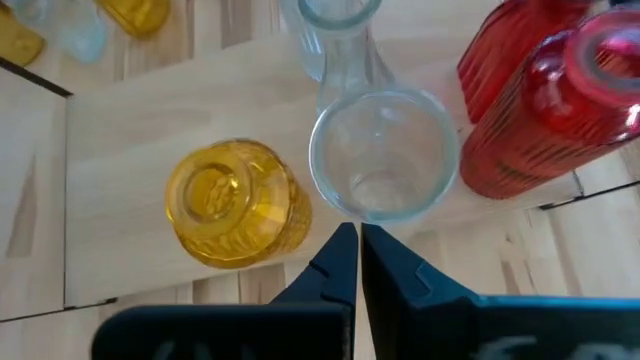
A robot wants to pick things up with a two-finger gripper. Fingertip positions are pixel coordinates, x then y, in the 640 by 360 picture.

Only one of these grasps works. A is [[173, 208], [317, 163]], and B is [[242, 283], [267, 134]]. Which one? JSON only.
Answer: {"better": "B", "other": "blocked"}

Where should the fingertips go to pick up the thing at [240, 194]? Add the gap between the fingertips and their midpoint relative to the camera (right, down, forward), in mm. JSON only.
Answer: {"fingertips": [[216, 283], [276, 135]], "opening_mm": 90, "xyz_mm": [-45, 15, 185]}

